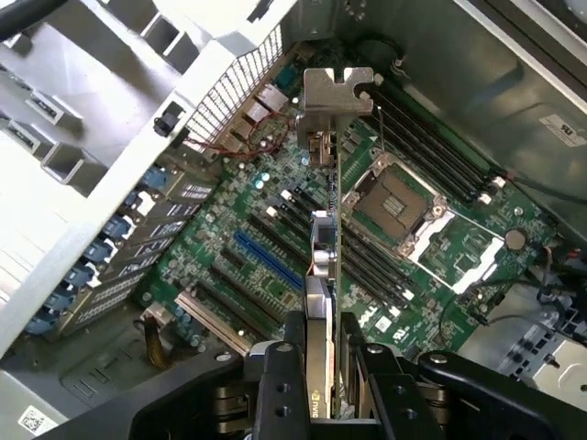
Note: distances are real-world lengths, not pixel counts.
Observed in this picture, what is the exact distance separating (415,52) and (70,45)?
0.335 meters

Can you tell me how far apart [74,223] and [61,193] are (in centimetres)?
21.2

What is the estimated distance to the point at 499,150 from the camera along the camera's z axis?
31.8cm

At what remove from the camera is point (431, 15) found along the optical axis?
235 millimetres

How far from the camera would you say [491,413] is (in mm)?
87

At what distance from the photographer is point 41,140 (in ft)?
1.129

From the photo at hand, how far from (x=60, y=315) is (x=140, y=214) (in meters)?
0.089

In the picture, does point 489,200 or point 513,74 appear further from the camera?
point 489,200

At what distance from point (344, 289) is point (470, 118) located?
0.191 metres

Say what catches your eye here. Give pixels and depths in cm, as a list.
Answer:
- CPU socket [395,206]: 34.6 cm
- gpu [324,266]: 15.3 cm

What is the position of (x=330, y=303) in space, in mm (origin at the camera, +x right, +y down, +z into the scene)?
(15, 32, 143)

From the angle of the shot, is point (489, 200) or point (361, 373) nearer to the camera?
point (361, 373)

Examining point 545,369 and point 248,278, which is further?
point 248,278

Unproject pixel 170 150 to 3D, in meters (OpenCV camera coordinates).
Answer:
(-0.084, -0.050, 0.248)

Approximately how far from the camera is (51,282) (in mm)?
200

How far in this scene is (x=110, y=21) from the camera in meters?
0.359

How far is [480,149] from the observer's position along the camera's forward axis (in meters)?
0.340

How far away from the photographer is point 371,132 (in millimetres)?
346
